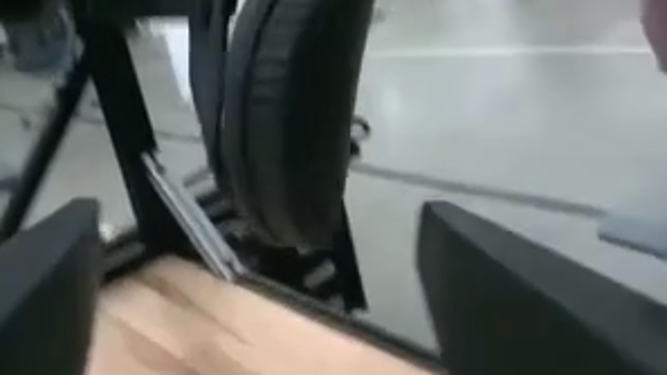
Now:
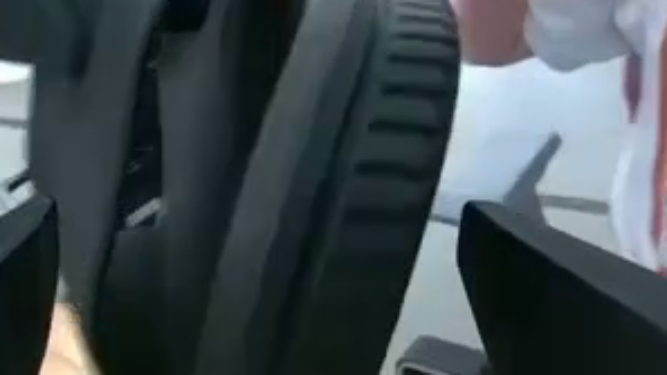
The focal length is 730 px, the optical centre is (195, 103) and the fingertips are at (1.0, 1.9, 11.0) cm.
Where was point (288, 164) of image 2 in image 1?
[239, 69]
